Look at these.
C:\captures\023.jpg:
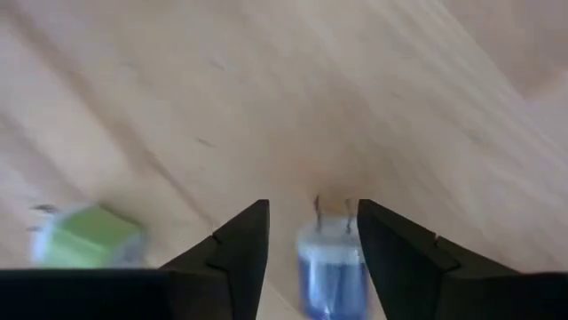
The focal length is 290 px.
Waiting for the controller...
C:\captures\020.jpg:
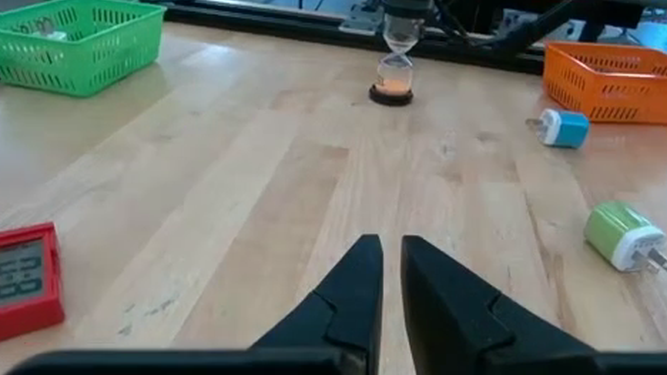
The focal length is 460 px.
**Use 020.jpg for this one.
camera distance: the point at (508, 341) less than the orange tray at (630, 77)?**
yep

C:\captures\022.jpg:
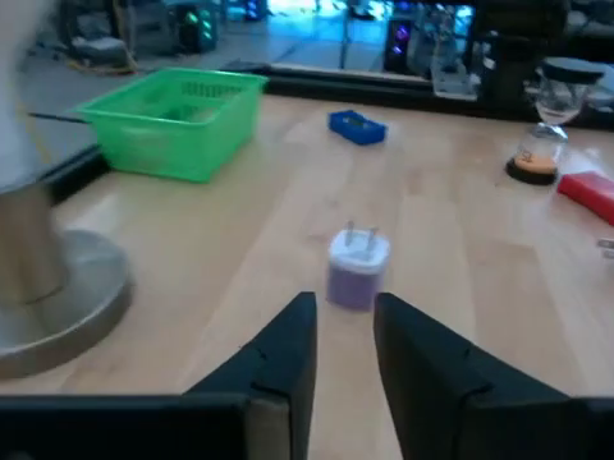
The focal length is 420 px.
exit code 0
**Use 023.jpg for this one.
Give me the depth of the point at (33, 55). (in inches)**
Looks like 5.8 in.

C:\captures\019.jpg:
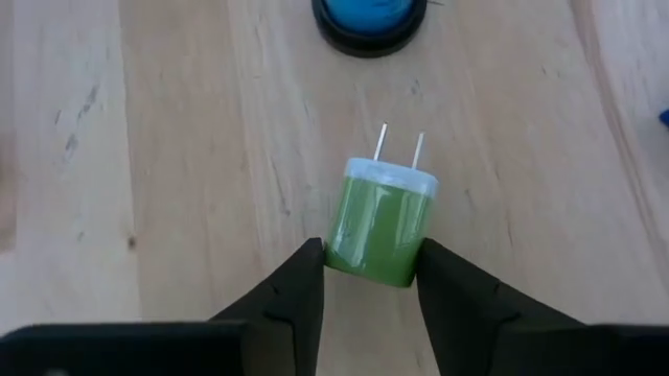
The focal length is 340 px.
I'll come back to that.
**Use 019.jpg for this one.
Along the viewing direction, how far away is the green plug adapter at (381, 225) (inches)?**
Approximately 3.7 in.

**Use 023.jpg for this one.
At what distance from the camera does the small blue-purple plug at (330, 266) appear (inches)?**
About 4.5 in.

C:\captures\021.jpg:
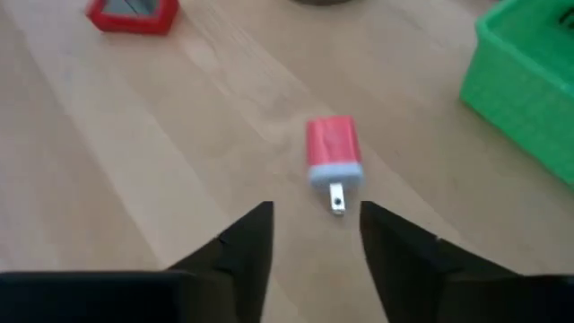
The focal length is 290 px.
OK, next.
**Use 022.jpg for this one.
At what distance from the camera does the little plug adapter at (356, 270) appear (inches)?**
Looks like 8.4 in.

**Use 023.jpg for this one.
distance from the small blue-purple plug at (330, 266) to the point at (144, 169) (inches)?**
The distance is about 4.0 in.

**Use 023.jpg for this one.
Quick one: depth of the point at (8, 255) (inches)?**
Approximately 6.8 in.

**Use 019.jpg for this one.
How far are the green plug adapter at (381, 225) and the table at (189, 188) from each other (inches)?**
approx 3.1 in

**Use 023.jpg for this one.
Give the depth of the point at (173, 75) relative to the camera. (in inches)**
Maybe 5.3 in.

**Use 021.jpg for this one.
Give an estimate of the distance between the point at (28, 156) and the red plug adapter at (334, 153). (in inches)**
Roughly 8.3 in in a straight line.

